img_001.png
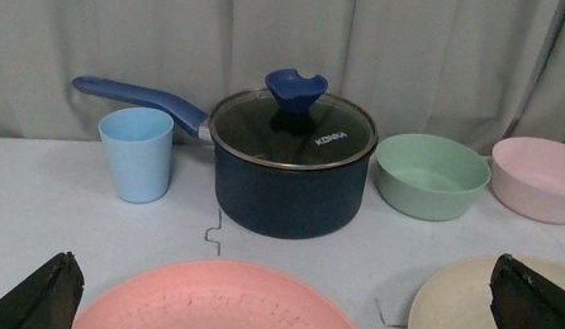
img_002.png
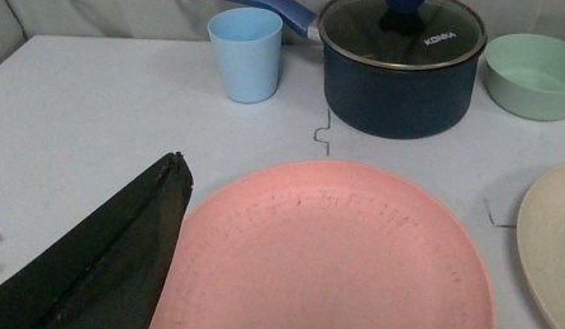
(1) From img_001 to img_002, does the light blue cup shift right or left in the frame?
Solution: right
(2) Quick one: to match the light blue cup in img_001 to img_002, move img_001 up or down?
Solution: up
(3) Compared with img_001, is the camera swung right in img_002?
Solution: no
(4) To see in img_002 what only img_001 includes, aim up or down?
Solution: up
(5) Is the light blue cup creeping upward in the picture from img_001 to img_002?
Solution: yes
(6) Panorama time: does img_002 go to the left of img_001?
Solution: yes
